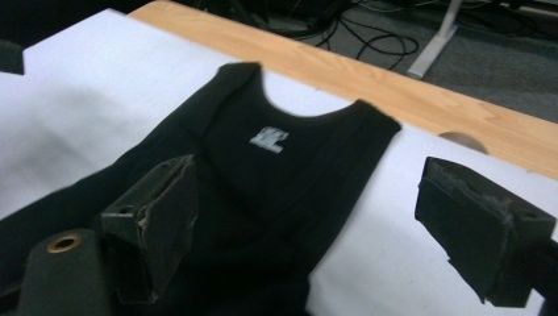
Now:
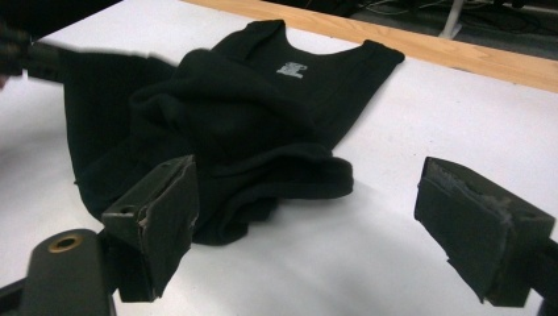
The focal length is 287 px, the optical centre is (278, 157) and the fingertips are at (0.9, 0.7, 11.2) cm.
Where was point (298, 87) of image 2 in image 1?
[275, 167]
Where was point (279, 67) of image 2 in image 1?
[254, 135]
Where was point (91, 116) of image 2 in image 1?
out of view
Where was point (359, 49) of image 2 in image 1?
[350, 112]
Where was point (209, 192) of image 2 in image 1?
out of view
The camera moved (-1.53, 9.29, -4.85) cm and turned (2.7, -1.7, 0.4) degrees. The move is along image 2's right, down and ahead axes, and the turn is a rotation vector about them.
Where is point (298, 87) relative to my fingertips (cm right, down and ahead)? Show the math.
Match in image 1: (275, 167)
Lens distortion: small
Corrected for the turn = (275, 167) rotated by (-2.7, 1.7, -0.4) degrees = (284, 181)
Disparity in y = 181 - 87 = 94 px
Pixels from centre = 181 - 157 = 24 px
Depth = (focal length * move down - pixels from centre * move ahead) / disparity = (287 * 9.29 - 24 * (-4.85)) / 94 = (2666.23 - (-116.4)) / 94 = 2782.63 / 94 = 29.6 cm
Right of the camera = (x - centre x) * depth / focal length = (298 - 278) * 29.6 / 287 = 2.1 cm
Down from the camera = (y - centre y) * depth / focal length = (87 - 157) * 29.6 / 287 = -7.2 cm
Offset = (right, down, depth) - fingertips = (2.1, -7.2, 29.6) - (0.9, 0.7, 11.2) = (1.2, -7.9, 18.4) cm
Would closing now pinch that exact spot? no
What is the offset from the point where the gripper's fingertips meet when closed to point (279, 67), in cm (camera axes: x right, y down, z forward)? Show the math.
Match in image 1: (254, 135)
Lens distortion: small
Corrected for the turn = (254, 135) rotated by (-2.7, 1.7, -0.4) degrees = (263, 149)
Disparity in y = 149 - 67 = 82 px
Pixels from centre = 149 - 157 = -8 px
Depth = (focal length * move down - pixels from centre * move ahead) / disparity = (287 * 9.29 - (-8) * (-4.85)) / 82 = (2666.23 - 38.8) / 82 = 2627.43 / 82 = 32.0 cm
Right of the camera = (x - centre x) * depth / focal length = (279 - 278) * 32.0 / 287 = 0.1 cm
Down from the camera = (y - centre y) * depth / focal length = (67 - 157) * 32.0 / 287 = -10.0 cm
Offset = (right, down, depth) - fingertips = (0.1, -10.0, 32.0) - (0.9, 0.7, 11.2) = (-0.8, -10.7, 20.8) cm
Would closing now pinch that exact spot? no
